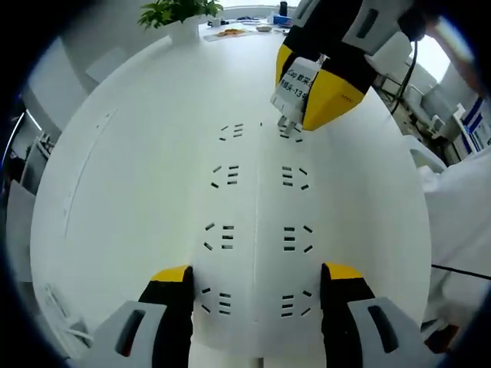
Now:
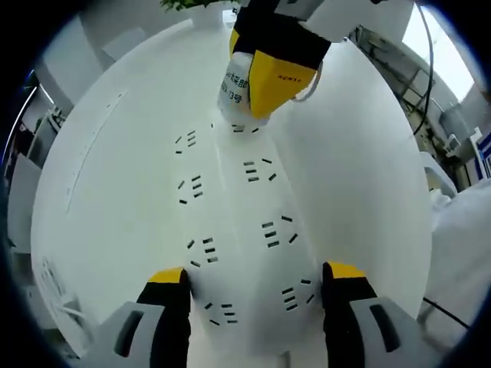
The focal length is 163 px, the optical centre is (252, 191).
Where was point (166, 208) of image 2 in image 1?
[164, 214]
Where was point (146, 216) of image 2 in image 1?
[145, 224]
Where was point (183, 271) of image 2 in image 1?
[188, 268]
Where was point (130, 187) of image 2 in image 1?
[127, 199]
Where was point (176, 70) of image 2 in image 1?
[160, 87]
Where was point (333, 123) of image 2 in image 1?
hidden
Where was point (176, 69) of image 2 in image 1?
[160, 86]
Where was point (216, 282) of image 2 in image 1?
[219, 274]
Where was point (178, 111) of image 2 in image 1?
[166, 124]
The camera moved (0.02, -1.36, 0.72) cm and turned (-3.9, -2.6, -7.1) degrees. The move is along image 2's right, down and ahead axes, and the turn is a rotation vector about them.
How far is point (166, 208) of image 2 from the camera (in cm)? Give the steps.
Same point in image 1: (164, 214)
Lens distortion: too large to triangulate
Depth by eye ≈ 13.5 cm
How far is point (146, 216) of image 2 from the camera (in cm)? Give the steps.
Same point in image 1: (145, 224)
Lens distortion: too large to triangulate
Depth by eye ≈ 13.3 cm
